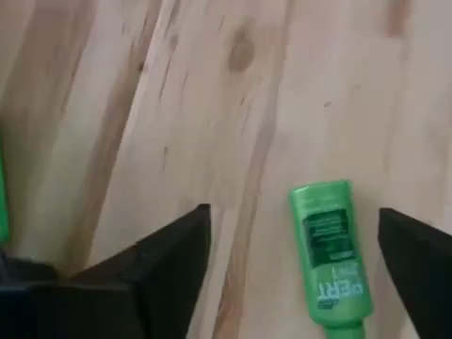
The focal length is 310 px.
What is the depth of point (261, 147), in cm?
21.5
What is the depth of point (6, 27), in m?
0.22
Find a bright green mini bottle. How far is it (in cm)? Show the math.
Position in the image: (330, 256)
Edge pixels: (301, 267), (360, 256)
Size in the image = sqrt((360 - 301)^2 + (267 - 256)^2) = 60 px
Physical size: about 3.5 cm
Depth = focal length * physical size / size in the image = 310 * 3.5 / 60 = 18.1 cm
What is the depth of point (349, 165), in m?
0.21
